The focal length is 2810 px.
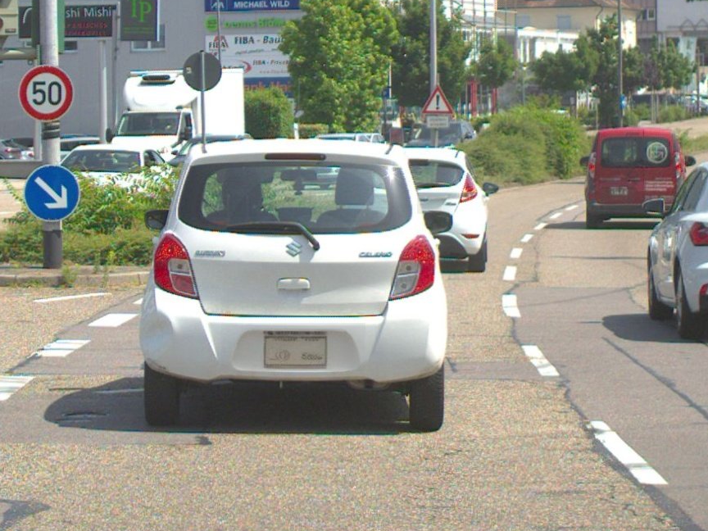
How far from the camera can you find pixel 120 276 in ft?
94.7

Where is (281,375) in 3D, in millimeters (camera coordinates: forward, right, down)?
(14078, -364, 549)

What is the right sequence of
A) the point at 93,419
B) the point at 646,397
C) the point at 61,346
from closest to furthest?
the point at 93,419
the point at 646,397
the point at 61,346

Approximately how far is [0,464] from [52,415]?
240 cm

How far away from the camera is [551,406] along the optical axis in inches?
652

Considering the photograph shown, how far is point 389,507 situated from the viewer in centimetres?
1184

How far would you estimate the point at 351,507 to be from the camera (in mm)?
11841

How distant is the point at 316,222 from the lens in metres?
14.6

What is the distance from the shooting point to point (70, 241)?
31.3 meters

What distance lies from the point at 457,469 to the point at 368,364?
970 millimetres

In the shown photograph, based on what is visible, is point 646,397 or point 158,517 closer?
point 158,517

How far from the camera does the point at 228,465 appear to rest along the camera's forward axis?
13235mm

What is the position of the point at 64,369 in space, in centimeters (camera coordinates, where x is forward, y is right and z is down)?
(1852, -192, 69)

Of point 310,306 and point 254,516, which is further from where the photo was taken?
point 310,306

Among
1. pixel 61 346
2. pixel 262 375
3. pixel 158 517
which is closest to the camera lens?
pixel 158 517

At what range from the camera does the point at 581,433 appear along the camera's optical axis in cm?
1497

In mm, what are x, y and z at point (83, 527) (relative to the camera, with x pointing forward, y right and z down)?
(11091, -1068, 1029)

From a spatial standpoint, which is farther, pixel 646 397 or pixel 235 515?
pixel 646 397

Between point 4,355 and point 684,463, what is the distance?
23.8 ft

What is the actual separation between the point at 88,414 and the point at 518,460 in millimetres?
2888

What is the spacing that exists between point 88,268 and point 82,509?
17328 mm

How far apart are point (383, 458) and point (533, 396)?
3.49 m

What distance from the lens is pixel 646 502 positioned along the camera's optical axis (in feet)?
40.1
